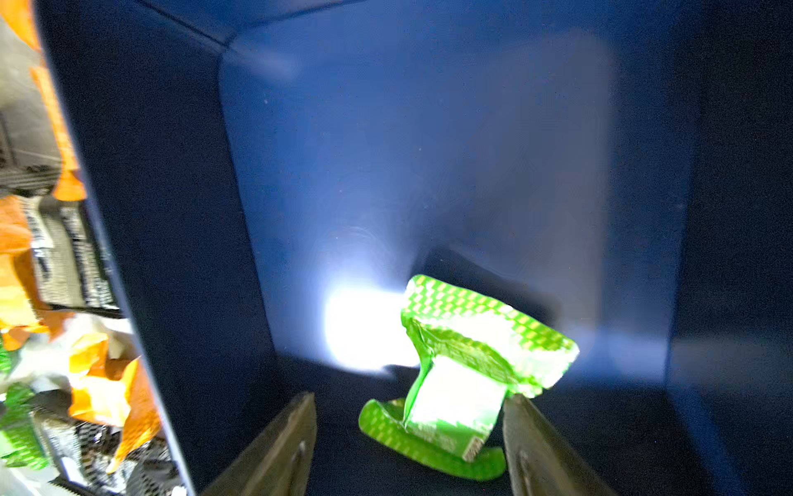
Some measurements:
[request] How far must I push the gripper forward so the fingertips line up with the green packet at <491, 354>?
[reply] 2.7 cm.
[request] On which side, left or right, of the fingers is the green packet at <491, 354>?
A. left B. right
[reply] B
